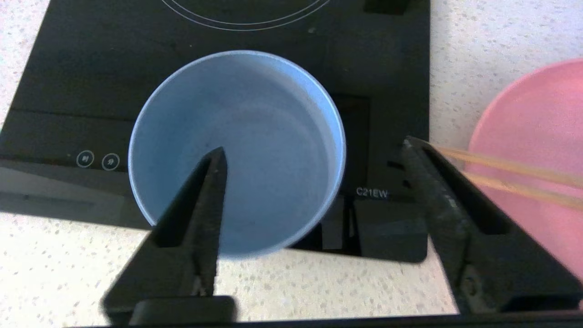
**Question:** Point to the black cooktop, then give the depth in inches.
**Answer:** (91,68), 9 in

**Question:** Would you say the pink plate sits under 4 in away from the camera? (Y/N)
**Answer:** N.

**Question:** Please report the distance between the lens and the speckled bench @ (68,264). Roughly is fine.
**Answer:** 8 in.

